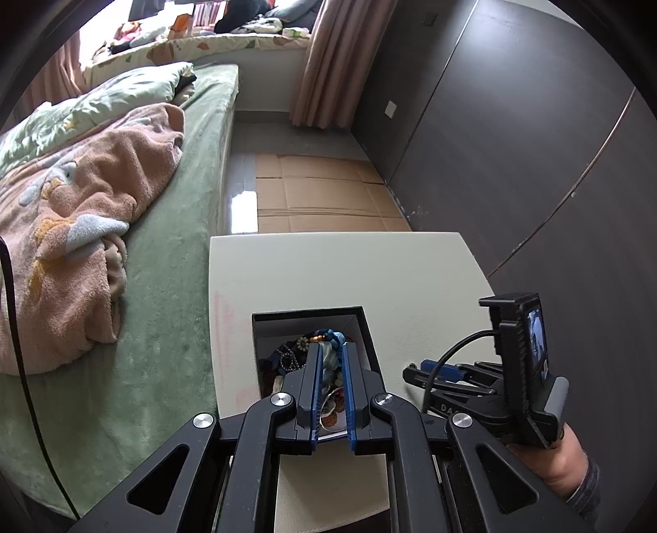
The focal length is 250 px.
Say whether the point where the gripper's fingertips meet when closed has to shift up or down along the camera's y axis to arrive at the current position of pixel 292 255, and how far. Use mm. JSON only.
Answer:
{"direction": "up", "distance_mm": 74}

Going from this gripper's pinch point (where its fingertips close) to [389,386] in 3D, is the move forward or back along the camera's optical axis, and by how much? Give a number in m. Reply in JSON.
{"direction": "forward", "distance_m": 0.131}

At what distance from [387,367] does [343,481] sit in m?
0.14

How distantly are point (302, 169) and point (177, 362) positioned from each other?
1.18 m

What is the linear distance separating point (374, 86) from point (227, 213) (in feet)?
3.96

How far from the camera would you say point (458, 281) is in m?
0.38

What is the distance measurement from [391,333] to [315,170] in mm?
1132

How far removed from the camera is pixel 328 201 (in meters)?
1.09

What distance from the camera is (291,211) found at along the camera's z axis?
3.284ft

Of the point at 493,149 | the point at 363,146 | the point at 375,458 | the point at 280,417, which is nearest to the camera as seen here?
the point at 280,417

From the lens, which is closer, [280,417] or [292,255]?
[280,417]

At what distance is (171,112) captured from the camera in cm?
38.8

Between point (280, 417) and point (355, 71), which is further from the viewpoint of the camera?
point (355, 71)

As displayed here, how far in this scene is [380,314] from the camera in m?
0.31

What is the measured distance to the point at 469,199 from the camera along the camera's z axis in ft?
2.53

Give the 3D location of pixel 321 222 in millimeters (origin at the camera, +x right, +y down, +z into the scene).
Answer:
(-36, -256, 1005)

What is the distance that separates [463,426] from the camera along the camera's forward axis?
62mm

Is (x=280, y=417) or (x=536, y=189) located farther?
(x=536, y=189)

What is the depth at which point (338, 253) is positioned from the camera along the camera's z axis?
347 millimetres

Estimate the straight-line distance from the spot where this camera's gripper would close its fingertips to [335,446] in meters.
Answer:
0.15

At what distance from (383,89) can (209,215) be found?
1.38 meters

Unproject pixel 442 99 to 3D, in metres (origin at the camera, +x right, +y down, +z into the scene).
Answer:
(0.467, -0.778, 0.766)

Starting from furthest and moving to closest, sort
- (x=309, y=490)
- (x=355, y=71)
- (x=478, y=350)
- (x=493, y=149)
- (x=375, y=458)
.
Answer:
(x=355, y=71), (x=493, y=149), (x=478, y=350), (x=375, y=458), (x=309, y=490)

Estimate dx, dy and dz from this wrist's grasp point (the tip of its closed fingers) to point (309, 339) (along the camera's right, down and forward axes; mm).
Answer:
(-18, 14, 90)

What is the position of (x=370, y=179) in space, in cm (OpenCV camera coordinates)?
(22.0, -57.6, 128.1)

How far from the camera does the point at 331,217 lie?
40.74 inches

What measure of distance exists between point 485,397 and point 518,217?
2.262 ft
